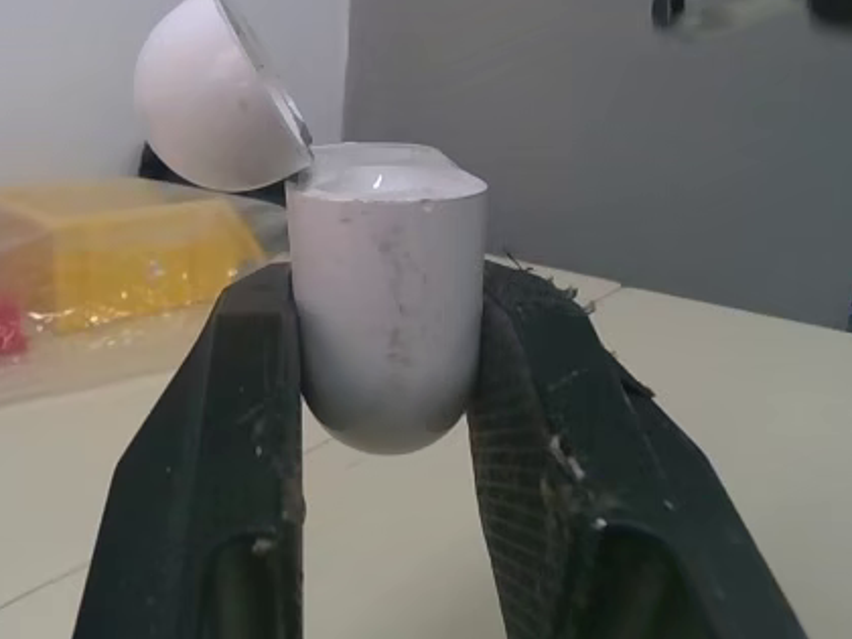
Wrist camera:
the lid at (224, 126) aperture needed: 14 mm
